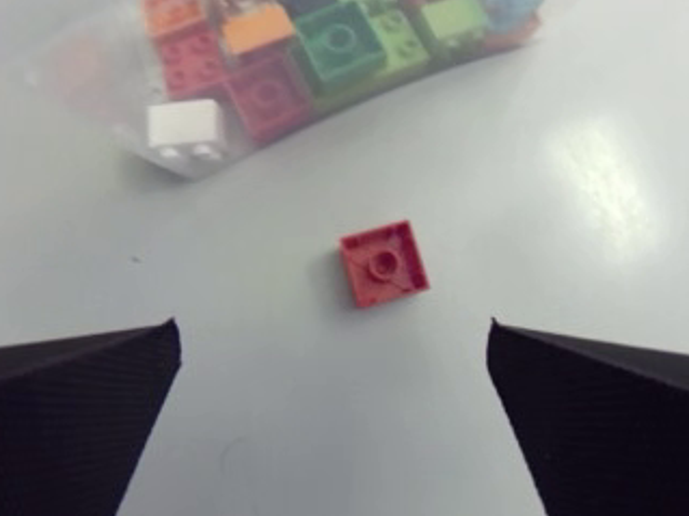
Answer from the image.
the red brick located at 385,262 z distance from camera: 218 mm
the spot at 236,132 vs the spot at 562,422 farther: the spot at 236,132
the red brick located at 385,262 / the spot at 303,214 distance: 47 mm
